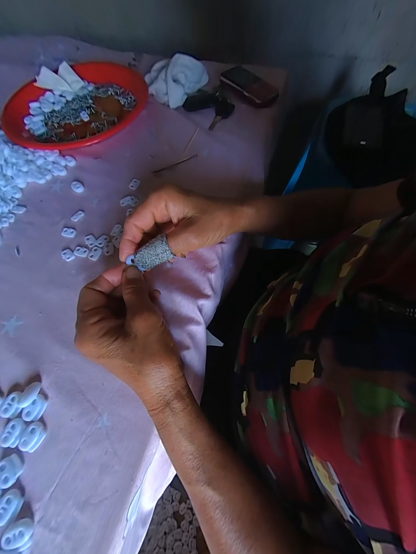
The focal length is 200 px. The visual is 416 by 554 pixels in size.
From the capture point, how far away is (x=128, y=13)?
0.651 meters

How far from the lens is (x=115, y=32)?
2.425ft

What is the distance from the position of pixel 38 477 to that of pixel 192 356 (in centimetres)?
16.6

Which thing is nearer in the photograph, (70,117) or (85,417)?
(85,417)

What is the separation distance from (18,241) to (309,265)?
383mm

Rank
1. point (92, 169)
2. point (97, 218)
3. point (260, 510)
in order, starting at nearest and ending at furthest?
point (260, 510) < point (97, 218) < point (92, 169)

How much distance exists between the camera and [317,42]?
533 millimetres

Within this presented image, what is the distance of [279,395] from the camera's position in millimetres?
186

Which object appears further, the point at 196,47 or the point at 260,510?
the point at 196,47

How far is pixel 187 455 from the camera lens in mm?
150

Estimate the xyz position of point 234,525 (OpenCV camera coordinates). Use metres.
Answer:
(0.019, 0.182, 0.147)

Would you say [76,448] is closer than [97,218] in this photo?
Yes

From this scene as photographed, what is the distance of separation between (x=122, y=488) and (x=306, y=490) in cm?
15.3

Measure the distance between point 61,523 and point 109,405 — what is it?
8.6 cm

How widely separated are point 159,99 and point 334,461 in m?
0.537

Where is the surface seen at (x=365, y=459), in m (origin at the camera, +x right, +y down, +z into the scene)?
(0.088, 0.102, 0.113)

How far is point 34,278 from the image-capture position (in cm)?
25.2

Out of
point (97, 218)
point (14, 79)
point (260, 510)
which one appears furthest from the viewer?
point (14, 79)

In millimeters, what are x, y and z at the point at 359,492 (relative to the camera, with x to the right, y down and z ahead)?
(86, 123, 115)

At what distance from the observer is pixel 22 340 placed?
22.4 centimetres

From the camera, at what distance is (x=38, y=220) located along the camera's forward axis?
29.3 cm

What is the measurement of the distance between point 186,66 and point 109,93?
0.542ft

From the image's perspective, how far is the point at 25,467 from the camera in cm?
17.9
